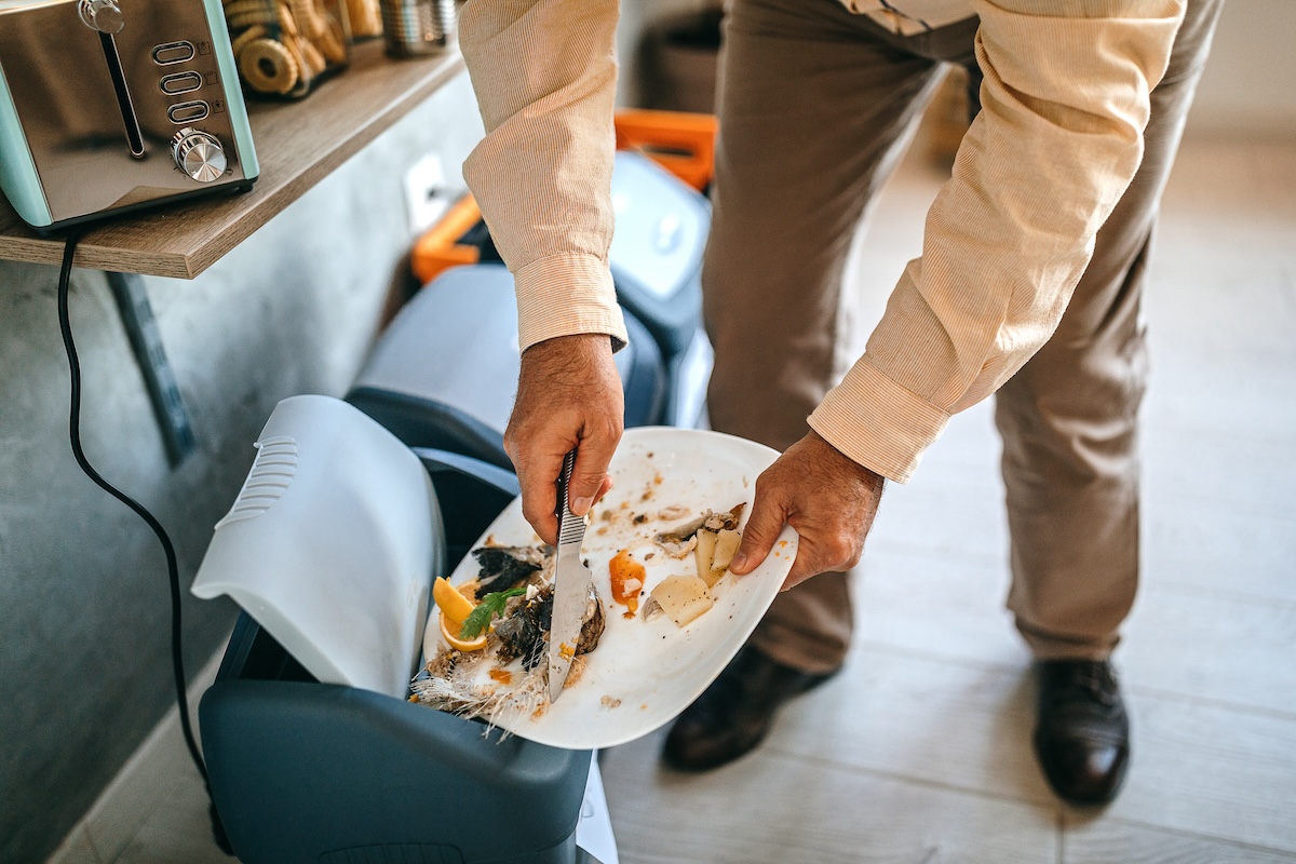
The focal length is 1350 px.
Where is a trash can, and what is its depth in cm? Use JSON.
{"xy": [475, 368], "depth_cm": 134.3}
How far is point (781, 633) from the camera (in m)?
1.444
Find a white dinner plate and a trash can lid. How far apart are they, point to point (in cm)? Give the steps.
White dinner plate: at (653, 645), depth ≈ 101.1 cm
Trash can lid: at (332, 544), depth ≈ 98.6 cm
Gap in the image plane ≈ 24.7 cm
Depth gap = 101.1 - 98.6 = 2.5 cm
Straight-line distance = √(gap in the image plane² + depth gap²) = √(24.7² + 2.5²) = 24.8 cm
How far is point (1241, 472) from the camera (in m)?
1.799
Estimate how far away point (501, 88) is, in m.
1.062
